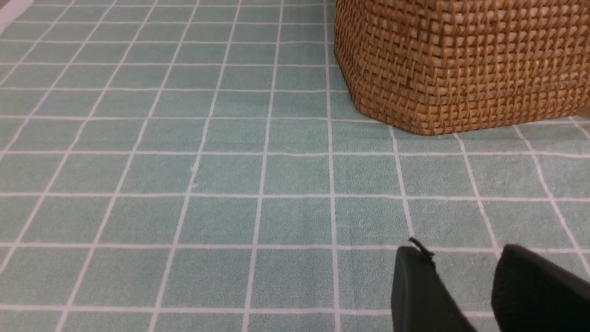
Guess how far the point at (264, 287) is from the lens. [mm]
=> About 241 mm
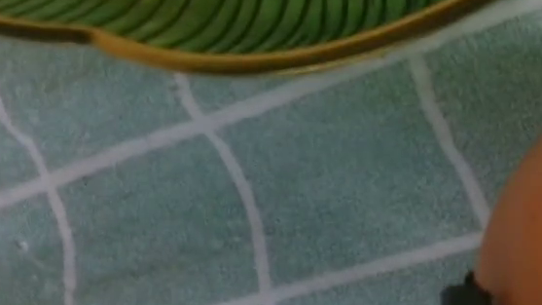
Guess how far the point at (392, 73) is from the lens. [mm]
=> About 167 mm
